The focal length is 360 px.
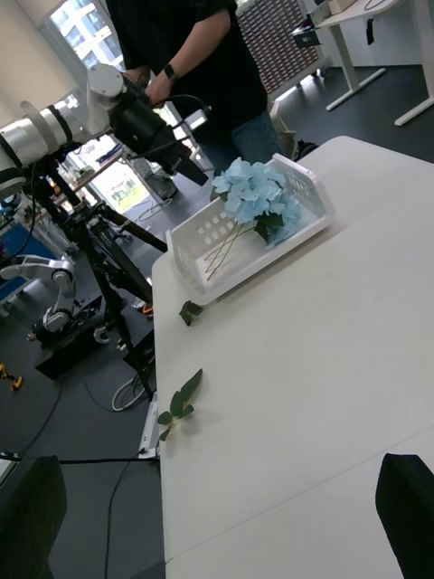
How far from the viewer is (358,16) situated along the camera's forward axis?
81.13 inches

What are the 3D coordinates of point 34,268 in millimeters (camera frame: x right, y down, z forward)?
(-1215, -155, 2419)

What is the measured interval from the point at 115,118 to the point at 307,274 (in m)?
0.476

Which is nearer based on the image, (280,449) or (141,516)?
(280,449)

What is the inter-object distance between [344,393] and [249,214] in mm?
420

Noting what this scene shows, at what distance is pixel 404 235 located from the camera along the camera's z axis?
24.84 inches

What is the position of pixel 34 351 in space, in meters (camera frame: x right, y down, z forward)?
(-1.595, 0.544, 3.172)

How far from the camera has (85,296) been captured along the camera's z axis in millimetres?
3119

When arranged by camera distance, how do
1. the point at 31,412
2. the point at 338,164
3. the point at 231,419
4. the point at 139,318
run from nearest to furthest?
1. the point at 231,419
2. the point at 338,164
3. the point at 139,318
4. the point at 31,412

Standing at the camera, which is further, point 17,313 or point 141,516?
point 17,313

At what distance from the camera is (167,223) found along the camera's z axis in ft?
11.171

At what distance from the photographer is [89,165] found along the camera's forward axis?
3893 millimetres

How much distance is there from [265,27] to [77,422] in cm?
378.5

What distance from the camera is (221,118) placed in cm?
126.8

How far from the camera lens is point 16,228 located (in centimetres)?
379.4

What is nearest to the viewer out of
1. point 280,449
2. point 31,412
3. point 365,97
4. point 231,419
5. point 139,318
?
point 280,449

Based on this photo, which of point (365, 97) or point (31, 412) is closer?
point (31, 412)

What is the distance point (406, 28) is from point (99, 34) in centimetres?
287.6

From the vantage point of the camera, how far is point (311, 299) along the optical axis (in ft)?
2.140

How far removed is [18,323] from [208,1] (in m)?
3.831

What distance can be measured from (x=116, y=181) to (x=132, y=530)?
12.144 ft

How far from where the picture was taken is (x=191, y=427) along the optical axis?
0.603 metres

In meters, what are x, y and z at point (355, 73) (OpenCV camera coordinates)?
(1.207, -1.831, 2.965)
